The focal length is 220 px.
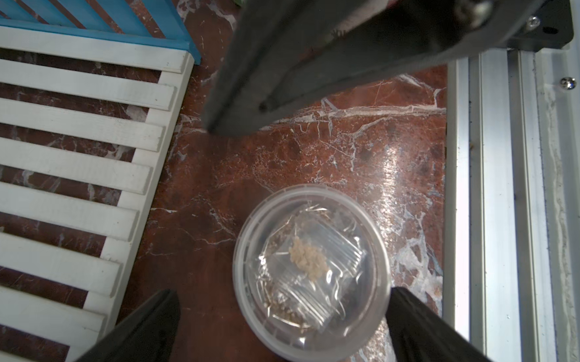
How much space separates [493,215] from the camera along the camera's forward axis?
16.2 cm

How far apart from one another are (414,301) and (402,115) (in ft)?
0.452

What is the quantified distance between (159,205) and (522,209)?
26.4cm

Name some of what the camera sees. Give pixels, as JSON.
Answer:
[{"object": "clear lidded seed container", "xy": [311, 276]}]

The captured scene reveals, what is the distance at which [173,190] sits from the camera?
17.2 cm

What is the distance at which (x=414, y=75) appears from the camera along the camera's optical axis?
0.185 meters

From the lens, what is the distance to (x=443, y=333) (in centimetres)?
7.0

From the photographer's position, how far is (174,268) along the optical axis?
0.526 feet

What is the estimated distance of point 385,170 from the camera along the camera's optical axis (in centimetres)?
17.0

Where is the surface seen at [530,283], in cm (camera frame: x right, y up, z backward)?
(15.6, -6.2, -15.3)

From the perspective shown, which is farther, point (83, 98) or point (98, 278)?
point (83, 98)

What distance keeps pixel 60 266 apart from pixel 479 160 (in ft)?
0.993

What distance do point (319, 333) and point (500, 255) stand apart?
0.144m

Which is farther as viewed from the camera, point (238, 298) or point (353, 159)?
point (353, 159)

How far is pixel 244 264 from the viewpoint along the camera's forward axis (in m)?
0.098

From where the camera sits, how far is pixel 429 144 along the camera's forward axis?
0.570ft

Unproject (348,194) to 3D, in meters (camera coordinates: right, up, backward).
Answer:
(0.043, -0.009, -0.168)

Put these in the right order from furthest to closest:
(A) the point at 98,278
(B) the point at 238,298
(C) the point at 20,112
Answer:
(C) the point at 20,112 > (A) the point at 98,278 > (B) the point at 238,298
